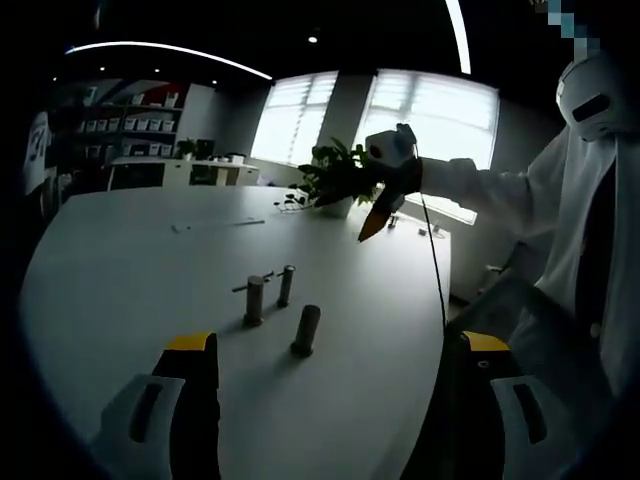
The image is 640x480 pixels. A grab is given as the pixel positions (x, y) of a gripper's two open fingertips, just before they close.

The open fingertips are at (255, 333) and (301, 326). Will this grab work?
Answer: No

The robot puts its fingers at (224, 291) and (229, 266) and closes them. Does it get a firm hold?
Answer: No

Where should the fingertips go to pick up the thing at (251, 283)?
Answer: [[217, 300], [276, 300]]

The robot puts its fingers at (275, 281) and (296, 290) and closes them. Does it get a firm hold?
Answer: Yes

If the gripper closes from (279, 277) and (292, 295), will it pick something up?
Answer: Yes

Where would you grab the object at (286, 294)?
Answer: [[275, 288], [297, 283]]

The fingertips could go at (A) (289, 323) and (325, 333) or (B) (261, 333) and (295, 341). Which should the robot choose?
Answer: A

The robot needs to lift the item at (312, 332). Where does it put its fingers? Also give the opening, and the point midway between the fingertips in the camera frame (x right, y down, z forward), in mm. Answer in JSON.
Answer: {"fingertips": [[291, 326], [322, 333]], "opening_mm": 36, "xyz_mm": [-30, 94, 220]}

